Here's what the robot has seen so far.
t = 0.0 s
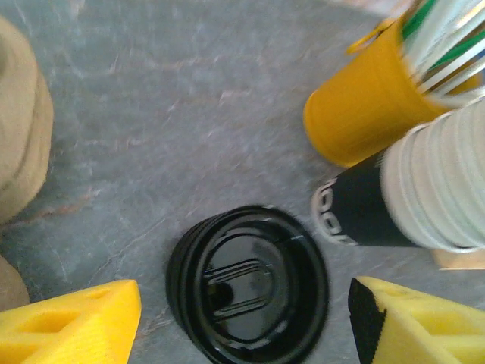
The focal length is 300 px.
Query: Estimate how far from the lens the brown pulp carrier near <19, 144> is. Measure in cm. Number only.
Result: 12.8
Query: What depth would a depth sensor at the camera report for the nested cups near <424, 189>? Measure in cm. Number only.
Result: 16.9
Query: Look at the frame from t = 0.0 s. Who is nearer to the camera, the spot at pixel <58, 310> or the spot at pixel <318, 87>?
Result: spot at pixel <58, 310>
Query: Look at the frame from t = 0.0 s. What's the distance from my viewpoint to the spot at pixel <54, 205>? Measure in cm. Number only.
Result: 19.9
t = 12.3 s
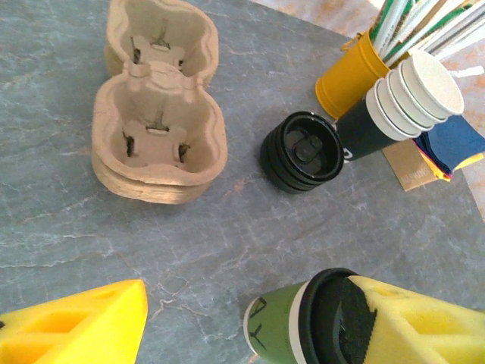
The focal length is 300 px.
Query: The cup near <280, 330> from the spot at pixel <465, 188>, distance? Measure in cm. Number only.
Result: 59.4
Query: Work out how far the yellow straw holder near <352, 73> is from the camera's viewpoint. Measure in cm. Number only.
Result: 43.1
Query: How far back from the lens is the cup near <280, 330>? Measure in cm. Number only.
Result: 23.0
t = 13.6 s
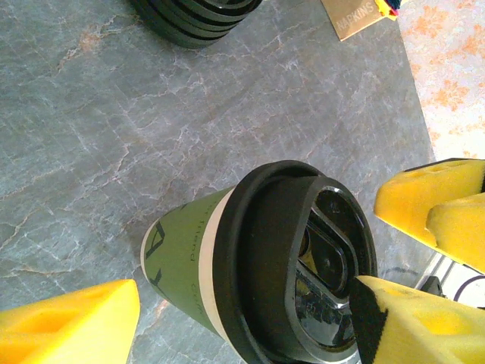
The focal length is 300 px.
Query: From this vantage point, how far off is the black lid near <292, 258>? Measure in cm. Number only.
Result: 9.3
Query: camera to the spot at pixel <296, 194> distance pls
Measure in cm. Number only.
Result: 10.6
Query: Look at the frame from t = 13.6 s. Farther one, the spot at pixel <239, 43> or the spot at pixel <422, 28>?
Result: spot at pixel <422, 28>
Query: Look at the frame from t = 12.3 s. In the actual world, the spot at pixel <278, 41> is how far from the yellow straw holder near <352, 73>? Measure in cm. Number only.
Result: 14.5
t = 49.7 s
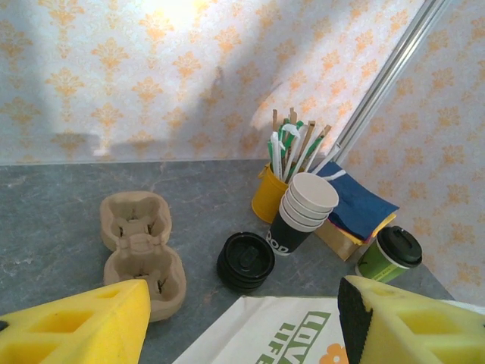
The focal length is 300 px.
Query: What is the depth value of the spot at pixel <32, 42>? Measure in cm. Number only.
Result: 46.3
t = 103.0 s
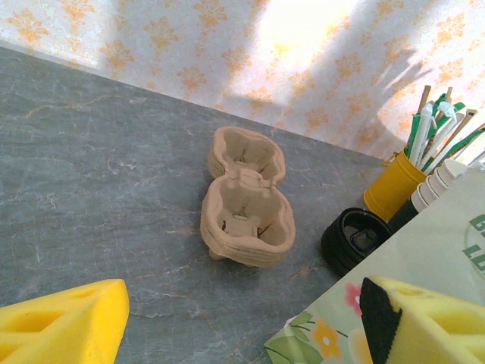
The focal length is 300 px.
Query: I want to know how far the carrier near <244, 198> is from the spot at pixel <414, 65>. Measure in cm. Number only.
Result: 48.9
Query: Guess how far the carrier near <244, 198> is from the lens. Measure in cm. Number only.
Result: 37.5
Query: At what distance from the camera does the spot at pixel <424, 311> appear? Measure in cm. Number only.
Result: 6.8
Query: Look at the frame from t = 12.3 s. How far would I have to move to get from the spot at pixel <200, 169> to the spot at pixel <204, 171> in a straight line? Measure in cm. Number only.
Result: 1.9
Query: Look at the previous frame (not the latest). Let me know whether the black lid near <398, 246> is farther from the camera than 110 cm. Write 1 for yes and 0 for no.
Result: 0
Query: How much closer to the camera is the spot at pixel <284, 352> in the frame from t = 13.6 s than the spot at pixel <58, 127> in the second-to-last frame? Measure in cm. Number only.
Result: 46.9
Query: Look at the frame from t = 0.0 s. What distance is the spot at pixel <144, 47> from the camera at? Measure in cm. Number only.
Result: 25.5
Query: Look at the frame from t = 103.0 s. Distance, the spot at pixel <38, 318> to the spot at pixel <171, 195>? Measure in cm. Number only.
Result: 33.5
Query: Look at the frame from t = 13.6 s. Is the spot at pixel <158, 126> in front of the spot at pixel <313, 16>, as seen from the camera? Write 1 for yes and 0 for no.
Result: 1
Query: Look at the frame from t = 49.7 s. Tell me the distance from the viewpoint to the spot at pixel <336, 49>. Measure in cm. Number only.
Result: 71.8
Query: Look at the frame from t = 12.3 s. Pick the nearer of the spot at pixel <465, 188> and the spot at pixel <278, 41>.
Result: spot at pixel <278, 41>
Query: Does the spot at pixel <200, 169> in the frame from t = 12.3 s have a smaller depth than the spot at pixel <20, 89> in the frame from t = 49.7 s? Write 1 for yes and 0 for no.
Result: 1
